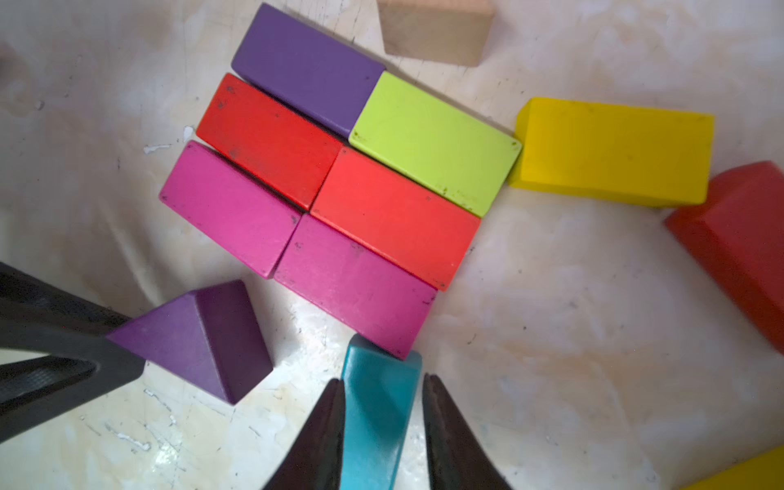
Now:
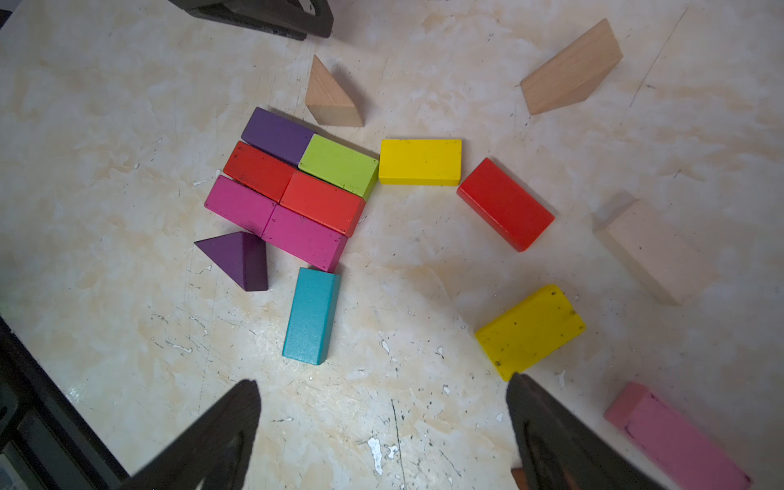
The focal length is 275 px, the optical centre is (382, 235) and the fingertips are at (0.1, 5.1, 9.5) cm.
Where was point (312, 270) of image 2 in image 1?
[373, 354]
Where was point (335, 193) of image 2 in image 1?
[426, 204]
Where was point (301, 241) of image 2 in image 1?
[354, 295]
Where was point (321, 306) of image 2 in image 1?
[392, 423]
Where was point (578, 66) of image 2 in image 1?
out of view
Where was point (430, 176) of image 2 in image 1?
[636, 188]
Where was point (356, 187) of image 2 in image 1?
[472, 196]
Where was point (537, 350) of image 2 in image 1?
out of view
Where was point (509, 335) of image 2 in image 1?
out of view
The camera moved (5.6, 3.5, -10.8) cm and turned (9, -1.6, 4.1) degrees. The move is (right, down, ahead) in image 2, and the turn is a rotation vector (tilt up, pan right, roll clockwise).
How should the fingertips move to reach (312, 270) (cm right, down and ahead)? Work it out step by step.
Match in image 1: (373, 354)
Lens distortion: small
Corrected for the turn = (373, 354) rotated by (-9, 1.6, -4.1) degrees = (391, 410)
Shift in y = 410 - 270 = 140 px
Pixels from centre = 410 - 235 = 175 px
Depth = (focal length · move down - pixels from centre · move ahead) / shift = (275 · 3.5 - 175 · (-10.8)) / 140 = (962.5 - (-1890)) / 140 = 2852.5 / 140 = 20.4 cm
Right of the camera ≈ -5.2 cm
Down from the camera ≈ 2.4 cm
From the fingertips = (right, down, depth) - fingertips = (-5.2, 2.4, 20.4) - (0.1, 5.1, 9.5) = (-5.3, -2.7, 10.9) cm
Would closing now pinch that exact spot? no
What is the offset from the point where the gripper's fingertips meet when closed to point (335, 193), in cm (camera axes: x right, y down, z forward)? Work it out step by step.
Match in image 1: (426, 204)
Lens distortion: small
Corrected for the turn = (426, 204) rotated by (-9, 1.6, -4.1) degrees = (433, 244)
Shift in x = 433 - 335 = 98 px
Pixels from centre = 433 - 382 = 51 px
Depth = (focal length · move right - pixels from centre · move ahead) / shift = (275 · 5.6 - 51 · (-10.8)) / 98 = (1540 - (-550.8)) / 98 = 2090.8 / 98 = 21.3 cm
Right of the camera ≈ -3.6 cm
Down from the camera ≈ -3.0 cm
From the fingertips = (right, down, depth) - fingertips = (-3.6, -3.0, 21.3) - (0.1, 5.1, 9.5) = (-3.7, -8.1, 11.8) cm
Would closing now pinch that exact spot? no
